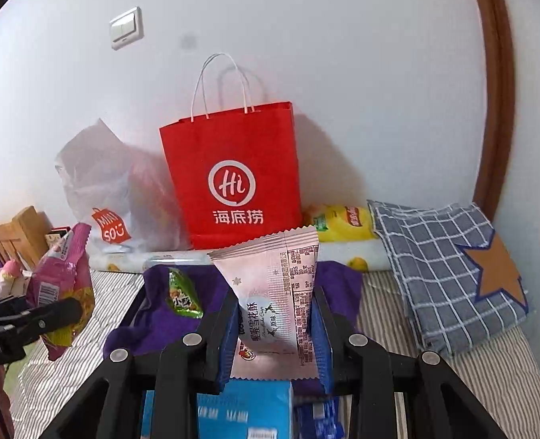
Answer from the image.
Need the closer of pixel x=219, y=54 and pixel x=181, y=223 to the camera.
pixel x=219, y=54
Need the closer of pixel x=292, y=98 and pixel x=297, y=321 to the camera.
pixel x=297, y=321
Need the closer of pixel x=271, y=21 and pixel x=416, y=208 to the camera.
pixel x=271, y=21
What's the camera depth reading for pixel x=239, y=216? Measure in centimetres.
43.9 cm
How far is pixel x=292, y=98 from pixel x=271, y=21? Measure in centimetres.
16.2 cm
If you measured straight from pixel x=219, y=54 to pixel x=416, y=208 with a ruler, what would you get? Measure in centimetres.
53.8 cm
